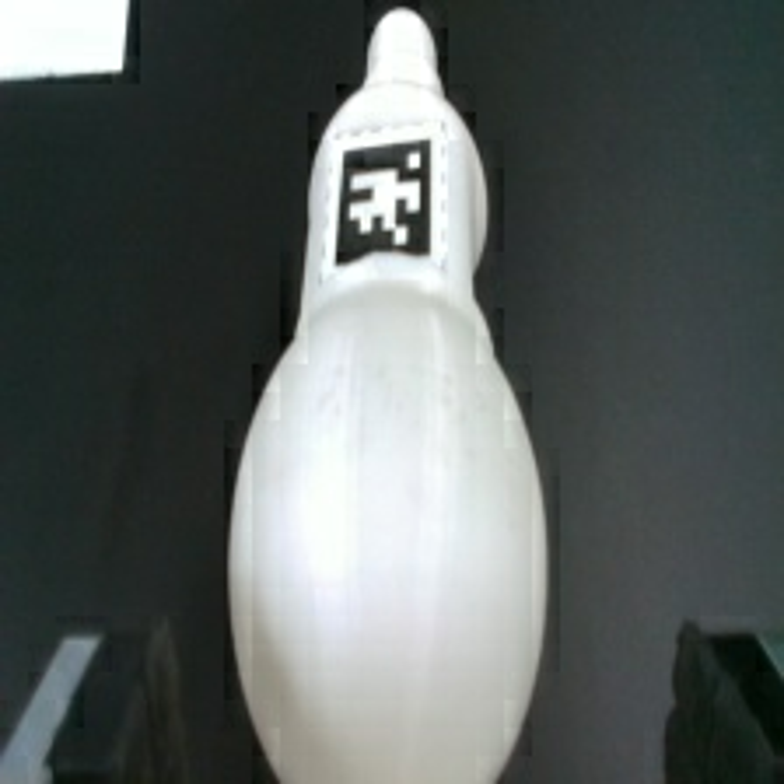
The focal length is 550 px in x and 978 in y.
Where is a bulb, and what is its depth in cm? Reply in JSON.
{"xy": [386, 558], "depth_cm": 8.1}
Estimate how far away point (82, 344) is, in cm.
15.1
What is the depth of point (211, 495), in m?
0.141
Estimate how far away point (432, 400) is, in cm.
8.5
